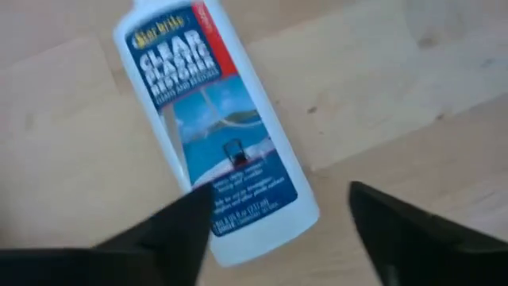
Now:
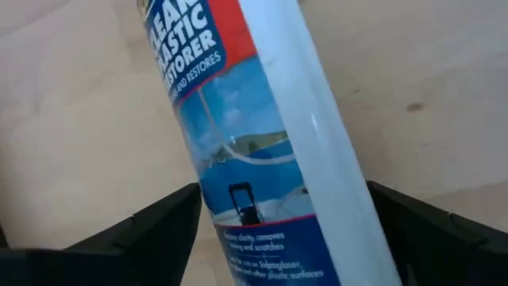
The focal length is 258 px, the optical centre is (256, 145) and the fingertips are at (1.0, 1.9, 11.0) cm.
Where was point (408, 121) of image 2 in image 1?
[309, 119]
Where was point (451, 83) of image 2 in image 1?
[329, 96]
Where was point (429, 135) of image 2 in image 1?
[321, 127]
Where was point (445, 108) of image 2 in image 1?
[328, 110]
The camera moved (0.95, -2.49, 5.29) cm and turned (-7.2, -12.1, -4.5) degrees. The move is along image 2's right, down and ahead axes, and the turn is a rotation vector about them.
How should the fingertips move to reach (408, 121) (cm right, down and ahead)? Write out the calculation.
Same point in image 1: (309, 119)
Lens distortion: small
Without the rotation = (309, 119) rotated by (7.2, 12.1, 4.5) degrees = (375, 89)
Parallax in x = 375 - 408 = -33 px
Pixels from centre = 375 - 256 = 119 px
Depth = (focal length * move right - pixels from centre * move ahead) / parallax = (258 * 0.95 - 119 * 5.29) / (-33) = (245.1 - 629.51) / (-33) = -384.41 / (-33) = 11.6 cm
Right of the camera = (x - centre x) * depth / focal length = (408 - 256) * 11.6 / 258 = 6.8 cm
Down from the camera = (y - centre y) * depth / focal length = (121 - 145) * 11.6 / 258 = -1.1 cm
Offset = (right, down, depth) - fingertips = (6.8, -1.1, 11.6) - (1.0, 1.9, 11.0) = (5.8, -3.0, 0.6) cm
Would closing now pinch that exact spot? no
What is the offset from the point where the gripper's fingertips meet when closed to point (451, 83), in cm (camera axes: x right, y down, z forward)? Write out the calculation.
Same point in image 1: (329, 96)
Lens distortion: small
Without the rotation = (329, 96) rotated by (7.2, 12.1, 4.5) degrees = (402, 64)
Parallax in x = 402 - 451 = -49 px
Pixels from centre = 402 - 256 = 146 px
Depth = (focal length * move right - pixels from centre * move ahead) / parallax = (258 * 0.95 - 146 * 5.29) / (-49) = (245.1 - 772.34) / (-49) = -527.24 / (-49) = 10.8 cm
Right of the camera = (x - centre x) * depth / focal length = (451 - 256) * 10.8 / 258 = 8.2 cm
Down from the camera = (y - centre y) * depth / focal length = (83 - 145) * 10.8 / 258 = -2.6 cm
Offset = (right, down, depth) - fingertips = (8.2, -2.6, 10.8) - (1.0, 1.9, 11.0) = (7.2, -4.5, -0.2) cm
Would closing now pinch that exact spot? no
